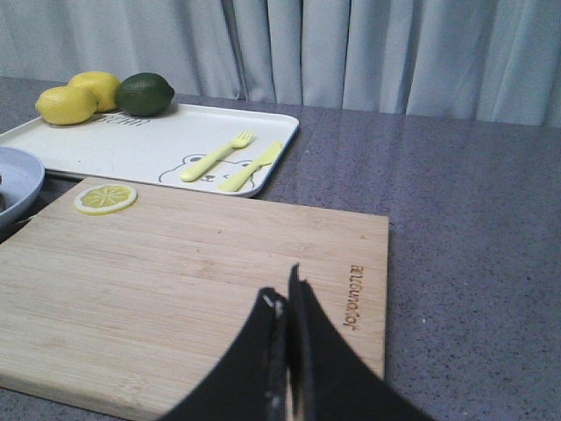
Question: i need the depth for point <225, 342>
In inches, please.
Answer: 11.2

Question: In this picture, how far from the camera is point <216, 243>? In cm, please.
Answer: 38.1

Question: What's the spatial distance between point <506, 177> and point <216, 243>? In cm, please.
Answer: 37.9

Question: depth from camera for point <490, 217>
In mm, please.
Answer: 459

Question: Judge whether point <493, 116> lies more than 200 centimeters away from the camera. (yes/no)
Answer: no

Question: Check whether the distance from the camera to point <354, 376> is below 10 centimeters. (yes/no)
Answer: yes

